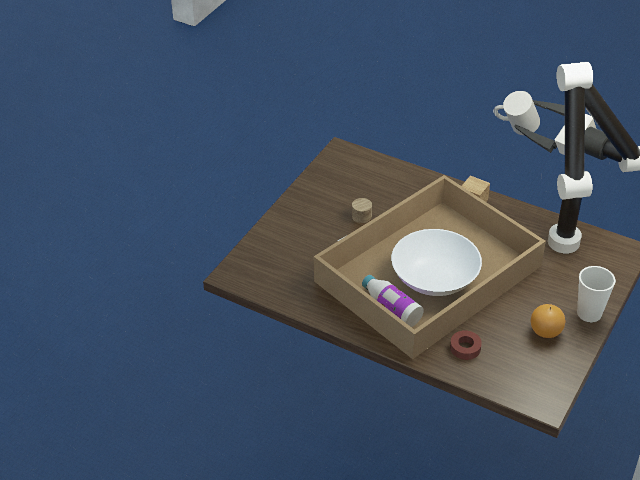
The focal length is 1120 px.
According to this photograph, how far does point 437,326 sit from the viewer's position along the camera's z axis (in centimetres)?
227.1

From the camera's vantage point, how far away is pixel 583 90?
231.6 centimetres

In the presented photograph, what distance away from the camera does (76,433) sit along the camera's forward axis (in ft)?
9.918

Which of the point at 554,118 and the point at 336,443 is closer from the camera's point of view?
the point at 336,443

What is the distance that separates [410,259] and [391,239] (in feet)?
0.299

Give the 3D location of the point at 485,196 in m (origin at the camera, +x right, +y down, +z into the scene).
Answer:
(0.383, -0.101, 2.600)

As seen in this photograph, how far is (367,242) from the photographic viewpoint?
2.486m

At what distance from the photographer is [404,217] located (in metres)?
2.538

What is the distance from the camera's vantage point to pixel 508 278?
238.3 cm

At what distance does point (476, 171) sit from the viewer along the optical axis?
381.3 centimetres

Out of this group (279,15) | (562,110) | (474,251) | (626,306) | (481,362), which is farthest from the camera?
(279,15)

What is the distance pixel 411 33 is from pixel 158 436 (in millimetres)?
2113

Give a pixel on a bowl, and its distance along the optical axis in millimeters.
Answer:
(436,261), 2466 millimeters

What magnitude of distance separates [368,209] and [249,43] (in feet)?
6.602

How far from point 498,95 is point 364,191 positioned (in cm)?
163.2

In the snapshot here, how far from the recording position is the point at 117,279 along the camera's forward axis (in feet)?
11.318

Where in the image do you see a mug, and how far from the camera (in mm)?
[519,111], 2642 mm

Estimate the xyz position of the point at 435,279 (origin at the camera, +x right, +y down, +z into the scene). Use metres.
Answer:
(0.249, 0.085, 2.427)

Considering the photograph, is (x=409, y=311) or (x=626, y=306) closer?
(x=409, y=311)
